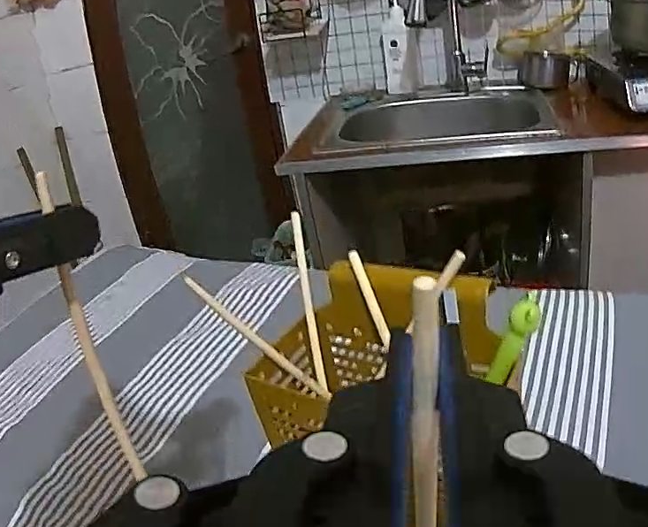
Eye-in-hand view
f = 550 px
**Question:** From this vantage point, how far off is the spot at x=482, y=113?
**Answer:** 1181 mm

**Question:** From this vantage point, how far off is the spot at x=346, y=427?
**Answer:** 93 mm

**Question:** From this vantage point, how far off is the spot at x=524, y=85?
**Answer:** 1342 mm

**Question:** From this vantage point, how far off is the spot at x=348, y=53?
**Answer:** 1501 mm

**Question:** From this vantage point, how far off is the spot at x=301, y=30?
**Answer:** 1317 mm

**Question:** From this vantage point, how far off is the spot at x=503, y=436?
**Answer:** 85 mm

